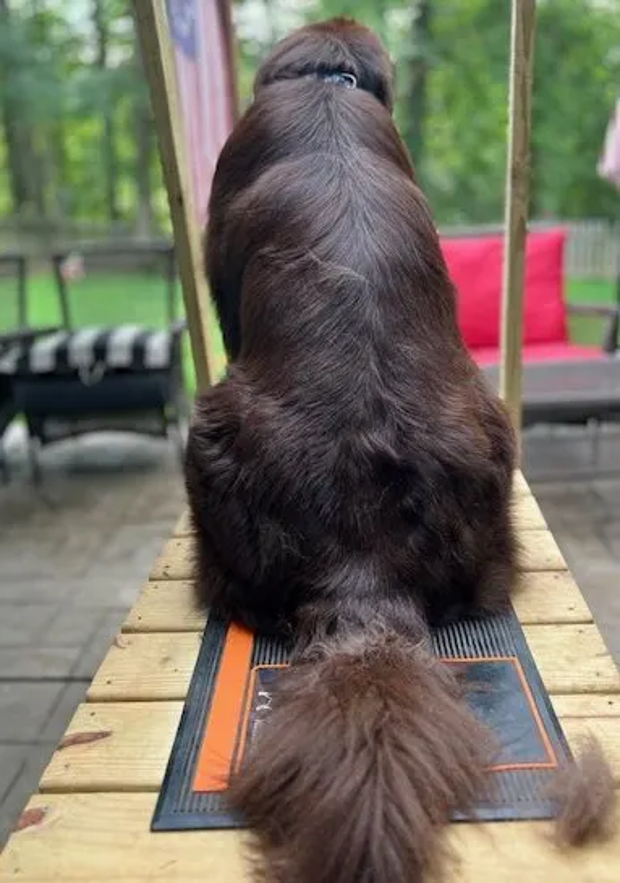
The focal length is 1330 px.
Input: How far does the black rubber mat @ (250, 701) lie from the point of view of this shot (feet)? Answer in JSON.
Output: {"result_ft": 5.0}
